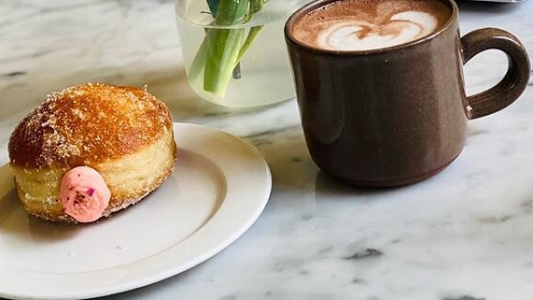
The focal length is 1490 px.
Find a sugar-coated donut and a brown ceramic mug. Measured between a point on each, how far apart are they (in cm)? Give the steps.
Sugar-coated donut: at (91, 151), depth ~ 79.3 cm
Brown ceramic mug: at (395, 94), depth ~ 76.7 cm
Difference across the image ~ 16.3 cm
Depth difference = 79.3 - 76.7 = 2.6 cm
Straight-line distance = sqrt(difference across the image**2 + depth difference**2) = sqrt(16.3**2 + 2.6**2) = 16.5 cm
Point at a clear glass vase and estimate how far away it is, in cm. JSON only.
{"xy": [239, 12], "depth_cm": 86.8}
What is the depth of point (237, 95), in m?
0.906
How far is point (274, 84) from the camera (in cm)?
90.1
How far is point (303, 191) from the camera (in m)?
0.808
